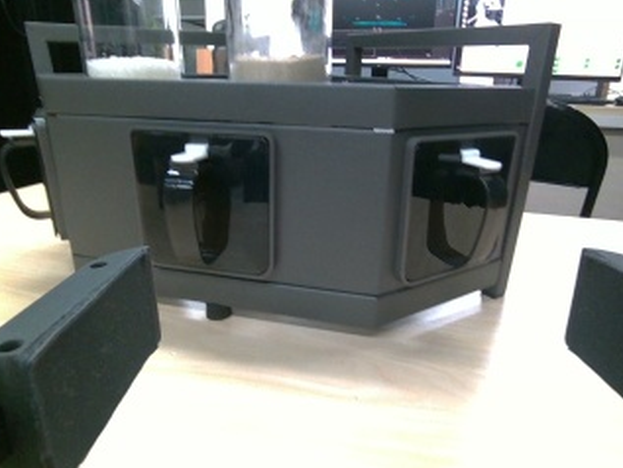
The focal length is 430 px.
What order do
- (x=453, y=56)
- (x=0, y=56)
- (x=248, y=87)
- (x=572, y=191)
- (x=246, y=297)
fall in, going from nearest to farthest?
(x=248, y=87) < (x=246, y=297) < (x=572, y=191) < (x=0, y=56) < (x=453, y=56)

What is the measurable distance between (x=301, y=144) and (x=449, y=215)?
7.4 centimetres

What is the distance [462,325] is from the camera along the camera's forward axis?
8.89 inches

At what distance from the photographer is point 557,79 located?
165.1 centimetres

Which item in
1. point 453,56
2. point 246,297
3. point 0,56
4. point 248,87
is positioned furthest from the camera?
point 453,56

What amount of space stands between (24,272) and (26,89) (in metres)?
1.531

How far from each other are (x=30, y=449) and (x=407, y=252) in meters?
0.157

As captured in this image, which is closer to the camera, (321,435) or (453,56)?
(321,435)

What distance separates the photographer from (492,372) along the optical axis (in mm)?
188

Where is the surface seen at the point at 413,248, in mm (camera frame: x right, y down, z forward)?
(46, 7, 193)

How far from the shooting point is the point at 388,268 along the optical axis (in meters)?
0.191

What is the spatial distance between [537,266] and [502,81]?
5.449 feet

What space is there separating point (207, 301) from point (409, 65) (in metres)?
1.849

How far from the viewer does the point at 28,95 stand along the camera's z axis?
1.506 metres

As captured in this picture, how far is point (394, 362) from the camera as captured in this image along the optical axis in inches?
7.63

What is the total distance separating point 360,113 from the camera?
169 mm

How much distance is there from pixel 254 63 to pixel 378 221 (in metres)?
0.110

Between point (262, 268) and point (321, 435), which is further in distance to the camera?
point (262, 268)

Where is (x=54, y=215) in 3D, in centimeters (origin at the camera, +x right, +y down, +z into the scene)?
(-16.0, -1.2, 26.8)

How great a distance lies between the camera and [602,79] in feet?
5.220

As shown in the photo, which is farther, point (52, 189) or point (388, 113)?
point (52, 189)

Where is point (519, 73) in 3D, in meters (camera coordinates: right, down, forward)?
(0.831, -0.639, 1.678)

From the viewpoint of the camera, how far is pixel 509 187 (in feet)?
0.709
